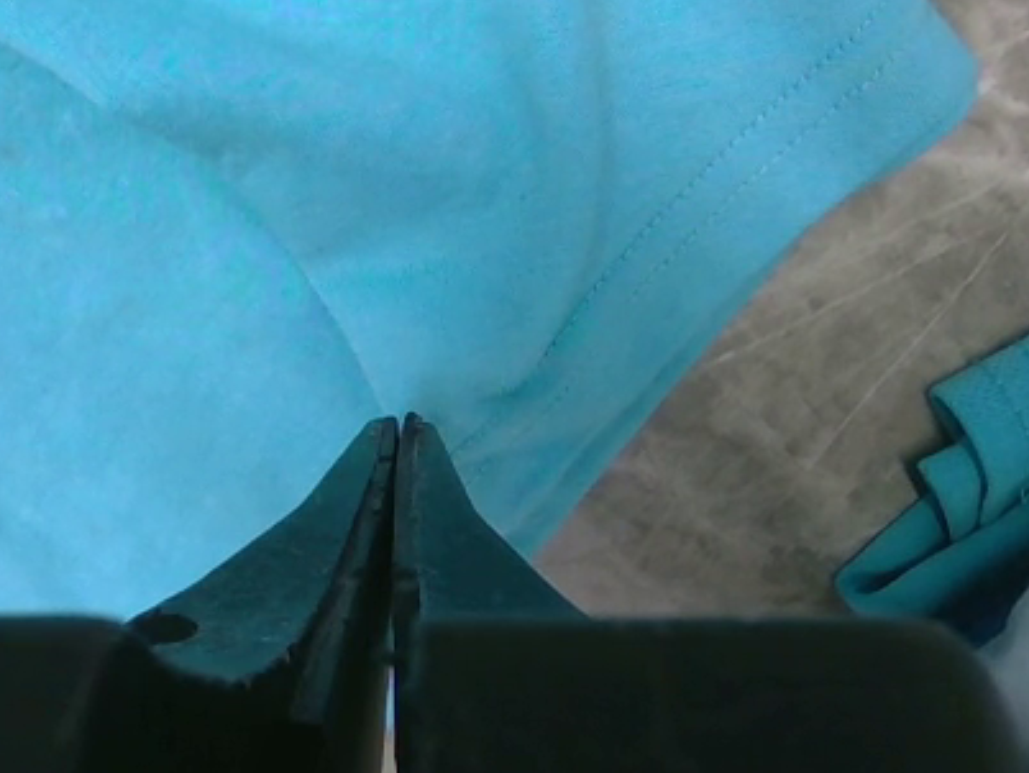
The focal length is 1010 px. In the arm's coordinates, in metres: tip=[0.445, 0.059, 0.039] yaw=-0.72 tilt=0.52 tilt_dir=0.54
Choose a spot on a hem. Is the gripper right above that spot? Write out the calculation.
Hem: pixel (723, 198)
Going straight down, the gripper lands at: (383, 388)
Offset right in the image ≈ 0.057 m
Offset up in the image ≈ 0.030 m
Image right, in the arm's axes = (cos(yaw), sin(yaw)) = (cos(-0.72), sin(-0.72)) = (0.752, -0.659)
Image up, in the arm's axes = (-sin(yaw), cos(yaw)) = (0.659, 0.752)
Move = offset right * image right + offset up * image up = 0.057 * (0.752, -0.659) + 0.030 * (0.659, 0.752) = (0.063, -0.015) m
Goal = tip + move = (0.445, 0.059) + (0.063, -0.015) = (0.508, 0.044) m
Length of the move = sqrt(0.063^2 + (-0.015)^2) = 0.065 m
Lined up (within 0.02 m)? 0.065 >= 0.02, so no
